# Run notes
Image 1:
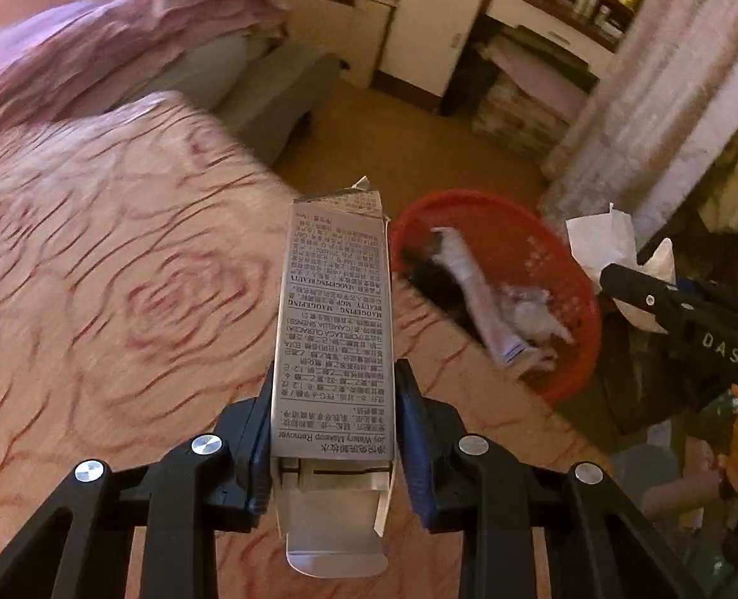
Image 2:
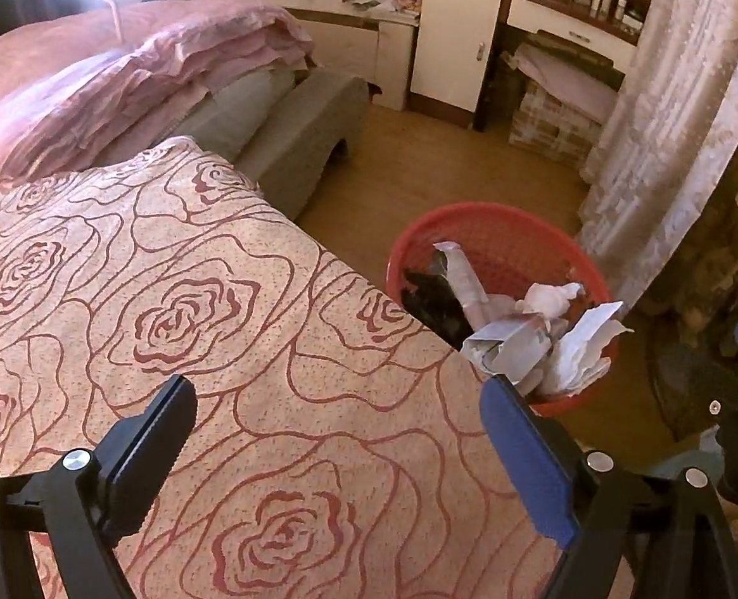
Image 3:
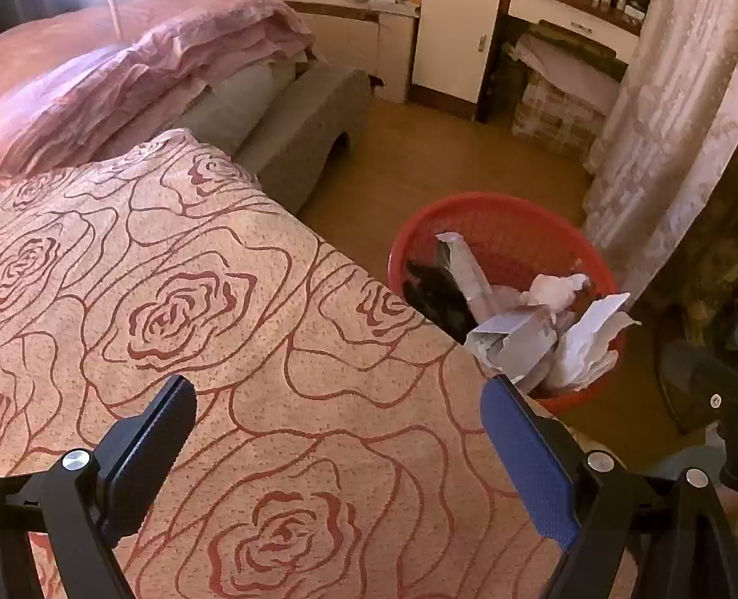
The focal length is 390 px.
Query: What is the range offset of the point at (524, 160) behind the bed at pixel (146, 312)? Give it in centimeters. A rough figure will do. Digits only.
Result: 111
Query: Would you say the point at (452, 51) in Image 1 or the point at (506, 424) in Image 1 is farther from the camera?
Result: point at (452, 51) in Image 1
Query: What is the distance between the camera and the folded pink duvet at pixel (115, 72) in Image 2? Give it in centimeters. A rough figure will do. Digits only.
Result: 49
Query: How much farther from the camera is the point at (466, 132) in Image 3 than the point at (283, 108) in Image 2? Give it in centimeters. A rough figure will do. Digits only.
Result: 48
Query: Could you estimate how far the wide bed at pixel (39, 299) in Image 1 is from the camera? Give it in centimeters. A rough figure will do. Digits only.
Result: 15
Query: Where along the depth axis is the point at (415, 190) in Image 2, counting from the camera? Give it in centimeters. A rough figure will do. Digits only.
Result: 119
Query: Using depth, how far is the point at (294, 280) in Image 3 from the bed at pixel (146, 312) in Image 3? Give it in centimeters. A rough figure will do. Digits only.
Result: 9
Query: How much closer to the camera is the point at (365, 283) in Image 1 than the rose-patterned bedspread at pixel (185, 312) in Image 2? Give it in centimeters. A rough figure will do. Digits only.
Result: 10
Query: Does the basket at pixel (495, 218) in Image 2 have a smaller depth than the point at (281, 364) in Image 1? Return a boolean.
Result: false
